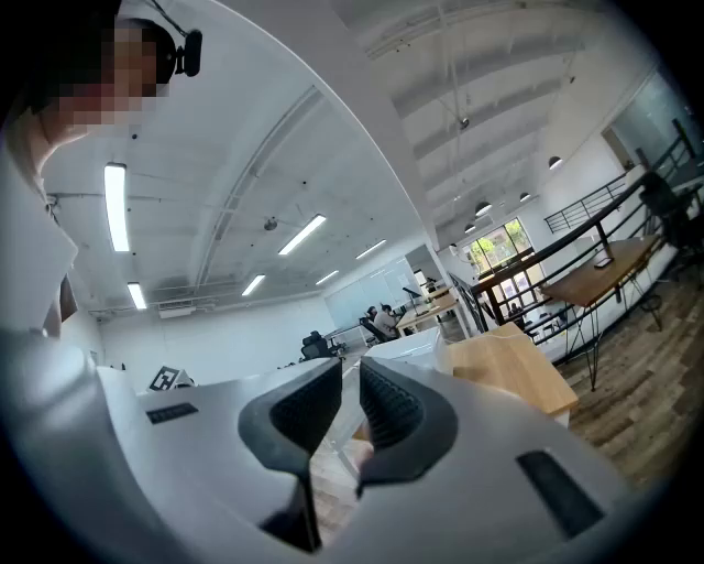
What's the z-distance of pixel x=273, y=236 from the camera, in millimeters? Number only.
3576
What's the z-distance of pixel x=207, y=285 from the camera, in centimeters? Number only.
370.2
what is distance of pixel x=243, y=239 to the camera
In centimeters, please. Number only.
316.2
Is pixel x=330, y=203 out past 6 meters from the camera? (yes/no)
no
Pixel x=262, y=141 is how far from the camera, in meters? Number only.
1.493
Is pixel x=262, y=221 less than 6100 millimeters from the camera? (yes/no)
yes
